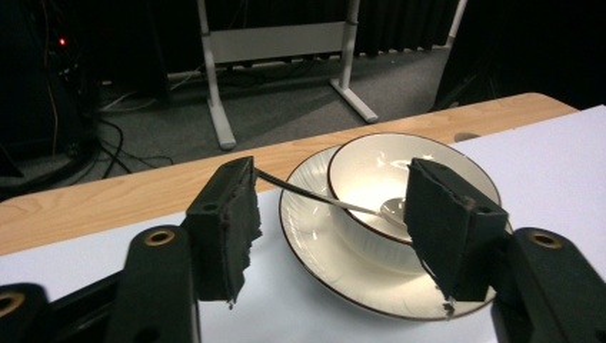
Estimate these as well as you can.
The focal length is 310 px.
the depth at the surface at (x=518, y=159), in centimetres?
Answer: roughly 35.7 centimetres
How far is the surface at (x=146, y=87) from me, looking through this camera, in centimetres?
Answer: roughly 149.0 centimetres
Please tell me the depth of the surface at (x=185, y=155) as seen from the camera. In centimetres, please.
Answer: roughly 134.4 centimetres
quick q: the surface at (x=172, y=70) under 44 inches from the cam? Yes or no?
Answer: no
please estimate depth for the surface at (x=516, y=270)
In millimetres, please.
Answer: roughly 63 millimetres
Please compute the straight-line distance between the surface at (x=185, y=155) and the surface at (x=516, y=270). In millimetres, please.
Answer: roughly 1397 millimetres
